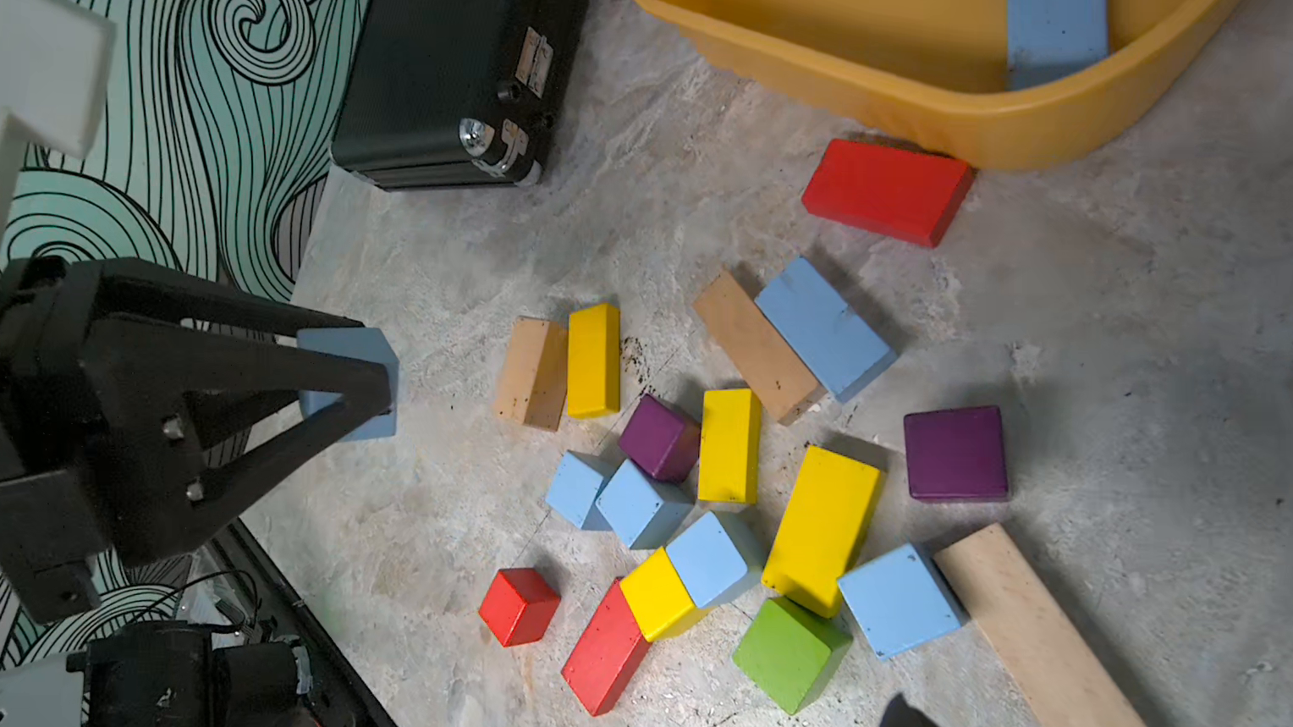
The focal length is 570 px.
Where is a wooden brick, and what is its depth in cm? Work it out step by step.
Position in the image: (529, 399)
Edges: (523, 424), (549, 322)
Size in pixels = √((549 - 523)² + (424 - 322)²) = 105 px
True size ≈ 5.8 cm
Distance = focal length · true size / size in pixels = 570 · 5.8 / 105 = 31.5 cm
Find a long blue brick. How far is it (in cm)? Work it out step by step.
Position in the image: (805, 308)
Edges: (775, 278), (870, 381)
Size in pixels = √((870 - 775)² + (381 - 278)²) = 140 px
True size ≈ 6.2 cm
Distance = focal length · true size / size in pixels = 570 · 6.2 / 140 = 25.2 cm
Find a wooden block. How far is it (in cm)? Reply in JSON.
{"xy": [1081, 707], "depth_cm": 18.0}
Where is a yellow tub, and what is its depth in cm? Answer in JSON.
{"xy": [850, 8], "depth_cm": 27.8}
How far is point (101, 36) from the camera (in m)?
0.128
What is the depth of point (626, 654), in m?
0.282
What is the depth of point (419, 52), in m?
0.408
